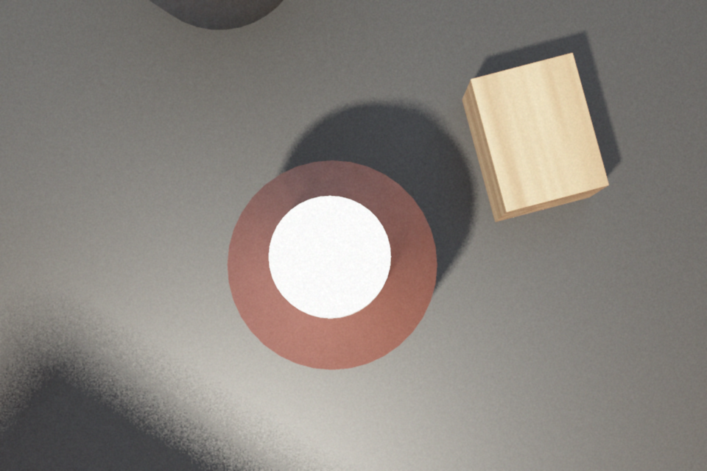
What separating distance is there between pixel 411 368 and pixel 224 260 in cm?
7.1

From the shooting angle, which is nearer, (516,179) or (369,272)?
(369,272)

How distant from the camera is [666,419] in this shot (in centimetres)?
53.1

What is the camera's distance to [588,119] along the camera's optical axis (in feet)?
1.627

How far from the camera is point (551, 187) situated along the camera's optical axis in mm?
495

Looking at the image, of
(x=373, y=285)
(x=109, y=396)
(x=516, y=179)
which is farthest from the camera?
(x=109, y=396)

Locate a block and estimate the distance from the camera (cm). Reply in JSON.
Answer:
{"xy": [534, 137], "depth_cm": 49.6}

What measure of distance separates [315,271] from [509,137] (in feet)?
0.385

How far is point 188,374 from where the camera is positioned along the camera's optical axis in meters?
0.532

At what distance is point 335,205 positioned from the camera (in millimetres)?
402

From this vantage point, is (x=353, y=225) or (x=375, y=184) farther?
(x=375, y=184)

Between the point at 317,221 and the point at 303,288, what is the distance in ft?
0.055

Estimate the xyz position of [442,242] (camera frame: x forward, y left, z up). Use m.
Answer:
(0.535, -0.029, -0.002)

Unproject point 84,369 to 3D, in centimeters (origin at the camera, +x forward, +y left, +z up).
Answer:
(53.2, 8.8, -4.4)

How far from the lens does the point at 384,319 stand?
42.7 cm

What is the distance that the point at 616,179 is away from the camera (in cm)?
53.6

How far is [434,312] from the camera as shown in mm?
533

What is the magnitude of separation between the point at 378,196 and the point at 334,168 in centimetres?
1.6
